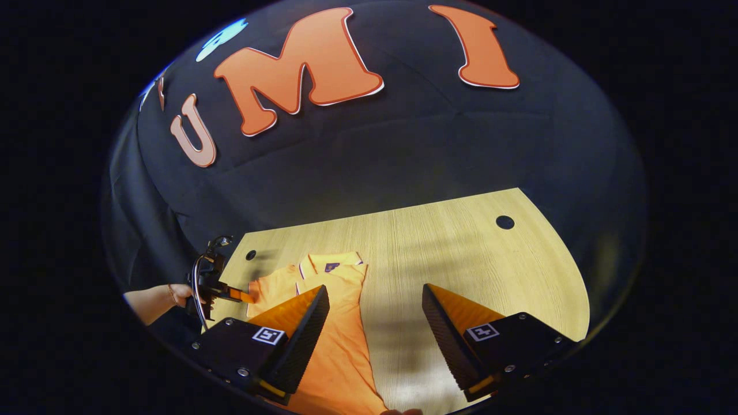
**Question:** Who is nearer to the camera, the surface at column 384, row 92 or the surface at column 447, row 138?
**Answer:** The surface at column 384, row 92.

**Question:** When you look at this picture and think about how far things are from the camera, which would you say is nearer, the surface at column 377, row 119 or the surface at column 303, row 172?
**Answer:** The surface at column 377, row 119 is nearer the lens.

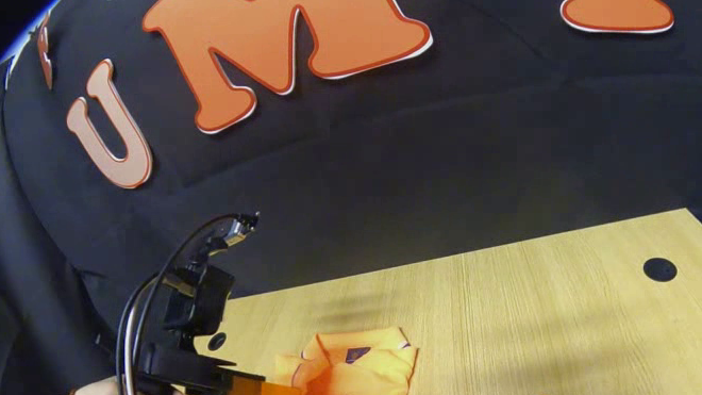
**Question:** Who is nearer to the camera, the surface at column 232, row 130 or the surface at column 405, row 95?
**Answer:** The surface at column 405, row 95.

**Question:** When you look at this picture and think about how far things are from the camera, which would you say is nearer, the surface at column 358, row 185 or the surface at column 190, row 221?
**Answer:** The surface at column 358, row 185 is nearer the lens.

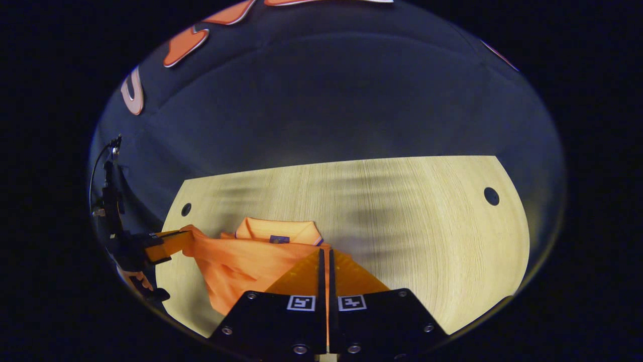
**Question:** Who is nearer to the camera, the surface at column 382, row 270 or the surface at column 341, row 146?
**Answer:** The surface at column 382, row 270.

**Question:** When you look at this picture and think about how far things are from the camera, which would you say is nearer, the surface at column 319, row 220 or the surface at column 300, row 251?
**Answer:** The surface at column 300, row 251 is nearer the lens.

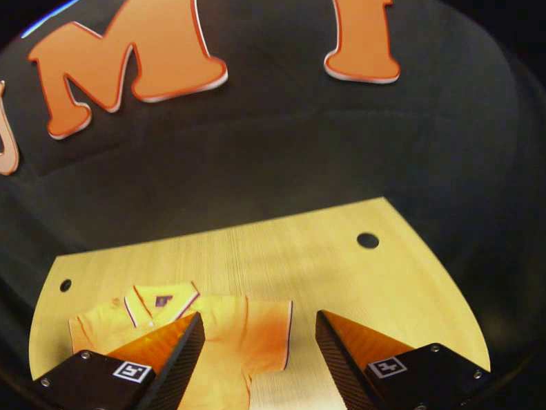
**Question:** Who is nearer to the camera, the surface at column 174, row 310 or the surface at column 103, row 207?
**Answer:** The surface at column 174, row 310.

**Question:** When you look at this picture and think about how far things are from the camera, which would you say is nearer, the surface at column 101, row 156 or the surface at column 291, row 211?
**Answer:** The surface at column 101, row 156 is nearer the lens.

